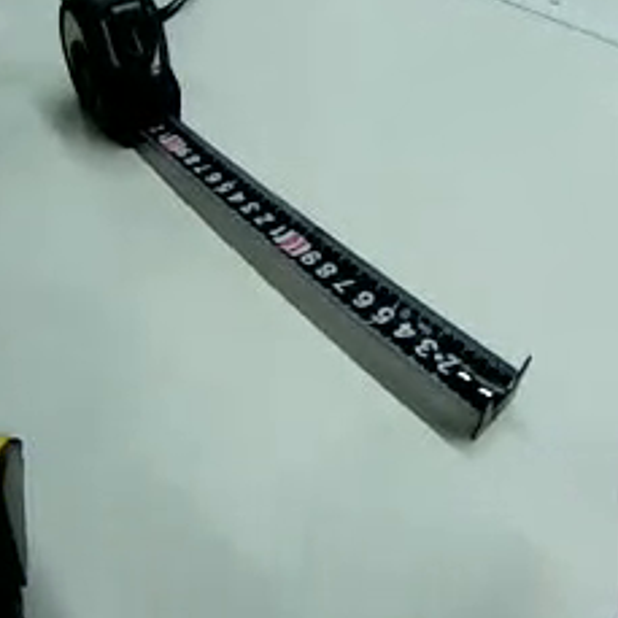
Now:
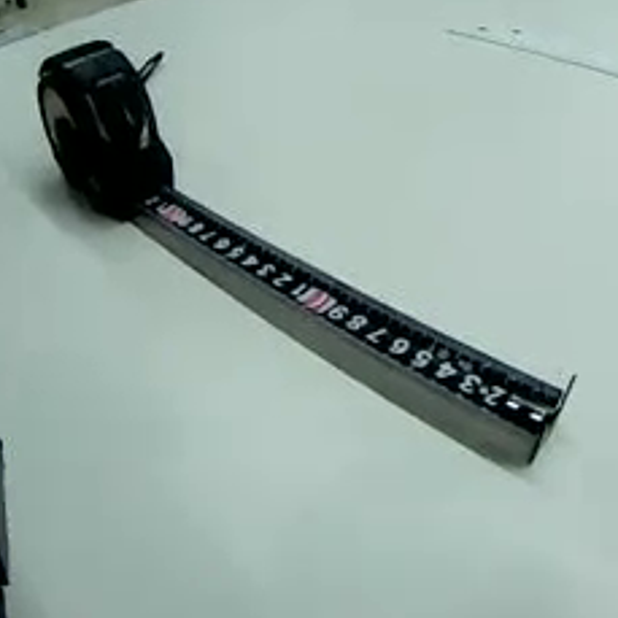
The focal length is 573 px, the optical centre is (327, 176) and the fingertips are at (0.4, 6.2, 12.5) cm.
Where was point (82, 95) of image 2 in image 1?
[98, 21]
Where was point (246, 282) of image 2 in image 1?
[230, 217]
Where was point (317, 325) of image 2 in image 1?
[289, 268]
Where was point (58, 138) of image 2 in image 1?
[73, 60]
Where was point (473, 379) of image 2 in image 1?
[430, 343]
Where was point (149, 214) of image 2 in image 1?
[151, 142]
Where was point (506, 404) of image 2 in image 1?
[458, 375]
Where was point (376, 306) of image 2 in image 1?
[348, 256]
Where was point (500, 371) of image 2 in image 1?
[459, 339]
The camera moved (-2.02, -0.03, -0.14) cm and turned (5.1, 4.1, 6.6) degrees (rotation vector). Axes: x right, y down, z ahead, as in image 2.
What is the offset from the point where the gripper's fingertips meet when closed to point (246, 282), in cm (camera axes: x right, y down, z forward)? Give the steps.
Match in image 1: (230, 217)
Lens distortion: small
With the camera's turn undone = (230, 217) rotated by (-5.1, -4.1, -6.6) degrees = (194, 283)
Shift in x = 194 - 246 = -52 px
Pixels from centre = 194 - 327 = -133 px
Depth = (focal length · move right - pixels from centre · move ahead) / shift = (573 · (-2.02) - (-133) · (-0.14)) / (-52) = (-1157.46 - 18.62) / (-52) = -1176.08 / (-52) = 22.6 cm
Right of the camera = (x - centre x) · depth / focal length = (246 - 327) · 22.6 / 573 = -3.2 cm
Down from the camera = (y - centre y) · depth / focal length = (282 - 176) · 22.6 / 573 = 4.2 cm
From the fingertips = (right, down, depth) - fingertips = (-3.2, 4.2, 22.6) - (0.4, 6.2, 12.5) = (-3.6, -2.0, 10.1) cm
Between the fingers? no
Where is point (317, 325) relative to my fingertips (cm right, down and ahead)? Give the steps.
Match in image 1: (289, 268)
Lens distortion: small
With the camera's turn undone = (289, 268) rotated by (-5.1, -4.1, -6.6) degrees = (261, 328)
Shift in x = 261 - 317 = -56 px
Pixels from centre = 261 - 327 = -66 px
Depth = (focal length · move right - pixels from centre · move ahead) / shift = (573 · (-2.02) - (-66) · (-0.14)) / (-56) = (-1157.46 - 9.24) / (-56) = -1166.7 / (-56) = 20.8 cm
Right of the camera ≈ -0.4 cm
Down from the camera ≈ 5.6 cm
From the fingertips = (right, down, depth) - fingertips = (-0.4, 5.6, 20.8) - (0.4, 6.2, 12.5) = (-0.8, -0.6, 8.3) cm
Between the fingers? no
